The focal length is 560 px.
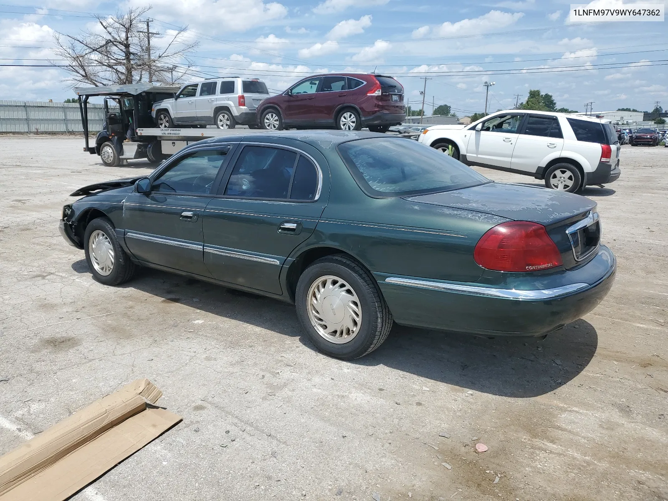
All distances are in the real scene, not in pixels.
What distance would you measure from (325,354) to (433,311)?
974mm

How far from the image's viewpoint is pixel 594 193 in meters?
12.9

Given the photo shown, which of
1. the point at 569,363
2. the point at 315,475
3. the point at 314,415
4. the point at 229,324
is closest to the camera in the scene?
the point at 315,475

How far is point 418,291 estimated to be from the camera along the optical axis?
140 inches

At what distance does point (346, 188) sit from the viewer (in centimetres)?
397

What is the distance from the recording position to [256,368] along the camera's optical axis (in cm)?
392

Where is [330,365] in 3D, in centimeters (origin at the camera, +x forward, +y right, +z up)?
(397, -3, -82)

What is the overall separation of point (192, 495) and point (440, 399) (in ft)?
5.26

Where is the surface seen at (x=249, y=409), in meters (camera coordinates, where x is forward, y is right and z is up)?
(3.37, -0.51, -0.96)

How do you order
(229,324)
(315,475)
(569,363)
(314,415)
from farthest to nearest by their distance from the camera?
(229,324), (569,363), (314,415), (315,475)

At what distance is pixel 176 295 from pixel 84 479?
2911 mm

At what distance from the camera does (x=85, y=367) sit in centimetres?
396

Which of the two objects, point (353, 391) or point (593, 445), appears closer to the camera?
point (593, 445)

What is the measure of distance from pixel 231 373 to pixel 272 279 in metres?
0.83

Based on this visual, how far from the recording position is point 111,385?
12.1ft

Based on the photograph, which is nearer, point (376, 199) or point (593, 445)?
point (593, 445)

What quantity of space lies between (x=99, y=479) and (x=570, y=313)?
9.17 feet

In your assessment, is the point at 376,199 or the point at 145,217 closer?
the point at 376,199

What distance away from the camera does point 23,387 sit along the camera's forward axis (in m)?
3.67

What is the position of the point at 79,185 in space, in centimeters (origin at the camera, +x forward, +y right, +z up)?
(1371, -625, 160)

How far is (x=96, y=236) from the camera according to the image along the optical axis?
5.88 m

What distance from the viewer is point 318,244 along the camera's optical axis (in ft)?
13.1

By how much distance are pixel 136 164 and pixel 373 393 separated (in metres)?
19.2
